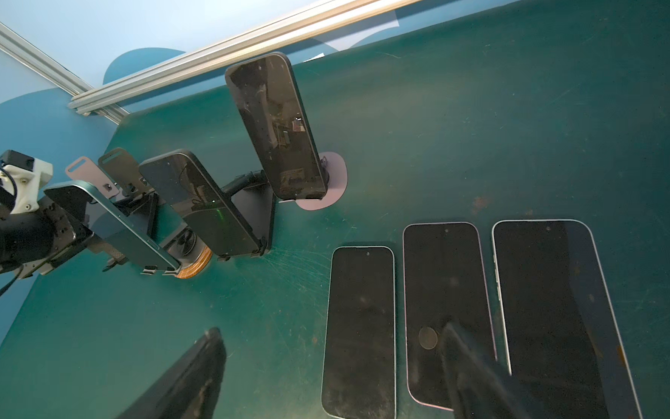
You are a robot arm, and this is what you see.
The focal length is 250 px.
Can you tell me whether the spot at x=449, y=276 or the spot at x=408, y=6 is closer to the camera?
It looks like the spot at x=449, y=276 is nearer.
Distance of the spot at x=393, y=361 from the lens in millimetres?
About 243 millimetres.
Give me the depth of the spot at x=95, y=229. Answer in millimetres.
295 millimetres or so.
Checking: how far is the spot at x=140, y=311 from my camera right now in millimetres?
It's 384 millimetres away.
Quick one: the spot at x=561, y=269 nearer the lens than the spot at x=86, y=105?
Yes.
How much is the distance from the spot at x=86, y=105 to the spot at x=140, y=311 in millimetres?
About 547 millimetres.
Give an estimate of the distance between the spot at x=393, y=361 and the spot at x=408, y=6. Answer in millimetres.
About 446 millimetres, straight-line.
What is the distance between the spot at x=449, y=276 and the spot at x=561, y=269, measured point to point in millimetres?
Best guess: 87 millimetres.
